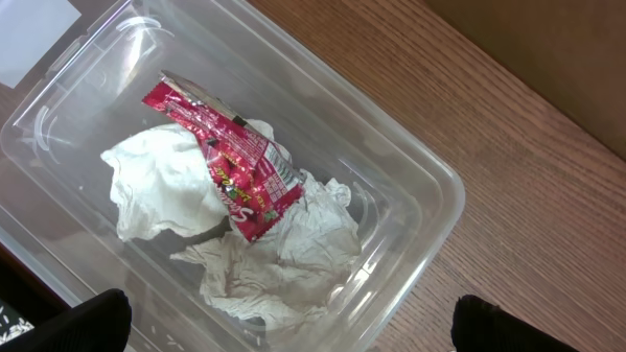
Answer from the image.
> The red wrapper @ column 255, row 178, left of the hand or right of it?
left
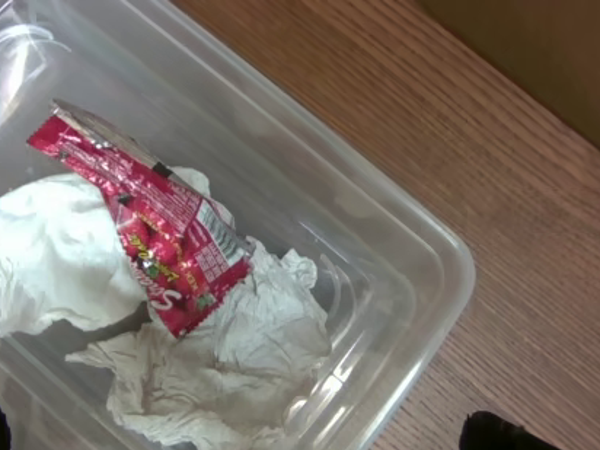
> The red wrapper @ column 184, row 248, left of the hand or right of it?
left
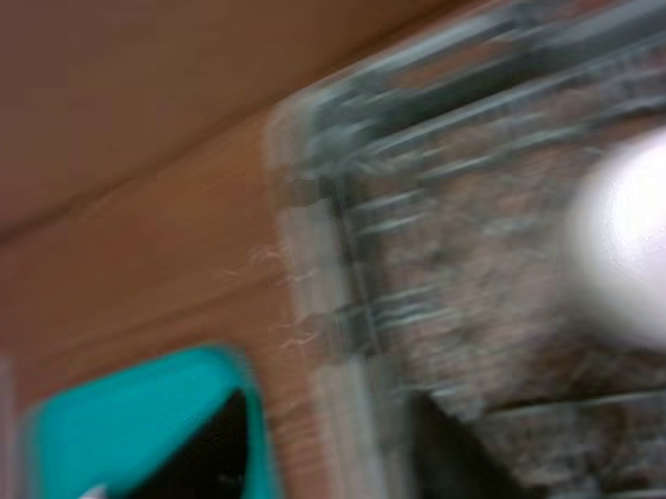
> The grey dish rack @ column 437, row 146, left of the hand or right of it?
right
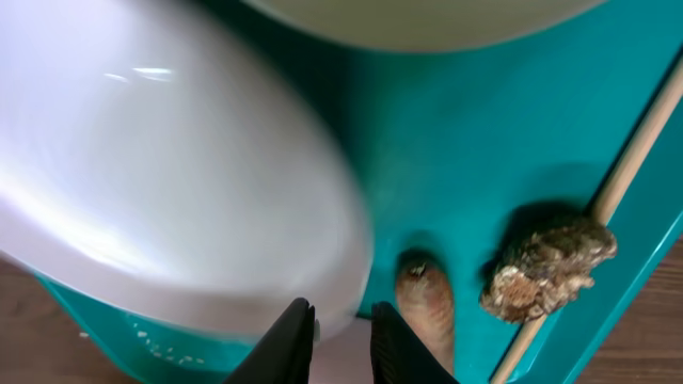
> The thin wooden stick @ column 622, row 175, left of the hand or right of it?
right
